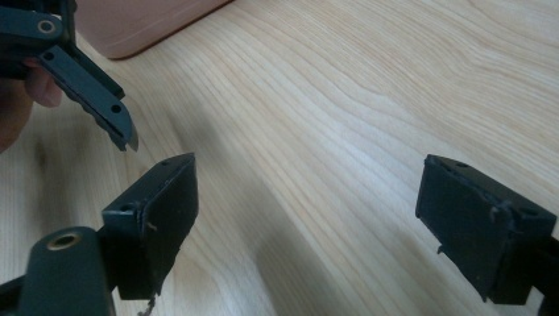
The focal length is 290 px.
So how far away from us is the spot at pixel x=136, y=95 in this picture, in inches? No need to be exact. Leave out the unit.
8
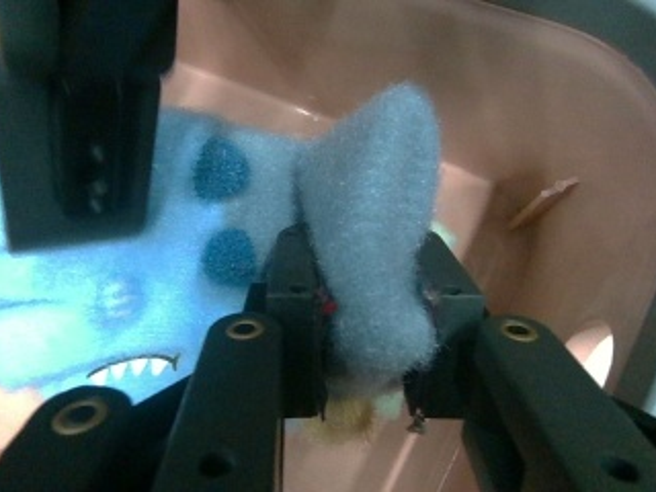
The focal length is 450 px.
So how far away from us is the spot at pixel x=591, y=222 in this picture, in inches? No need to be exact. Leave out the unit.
4
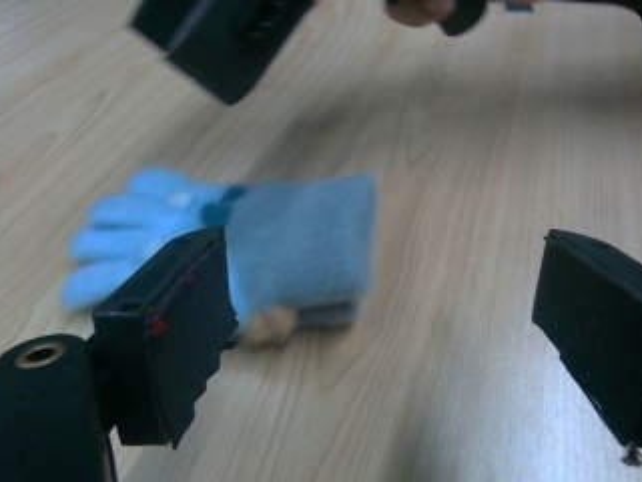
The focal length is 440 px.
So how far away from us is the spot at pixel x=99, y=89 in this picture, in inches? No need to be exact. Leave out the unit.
12
